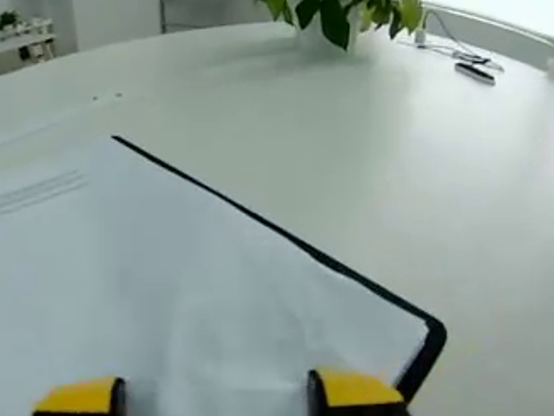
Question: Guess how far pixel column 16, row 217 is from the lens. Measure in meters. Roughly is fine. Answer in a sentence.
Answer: The picture puts pixel column 16, row 217 at a depth of 0.19 m.

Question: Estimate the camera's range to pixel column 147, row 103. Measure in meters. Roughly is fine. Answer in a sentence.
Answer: From the lens, pixel column 147, row 103 is about 0.40 m away.

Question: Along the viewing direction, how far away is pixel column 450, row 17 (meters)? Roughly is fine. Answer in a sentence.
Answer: Seen from the camera, pixel column 450, row 17 lies at a depth of 1.76 m.

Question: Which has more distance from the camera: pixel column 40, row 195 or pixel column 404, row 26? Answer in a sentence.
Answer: Between pixel column 404, row 26 and pixel column 40, row 195, the object deeper in the scene is pixel column 404, row 26.

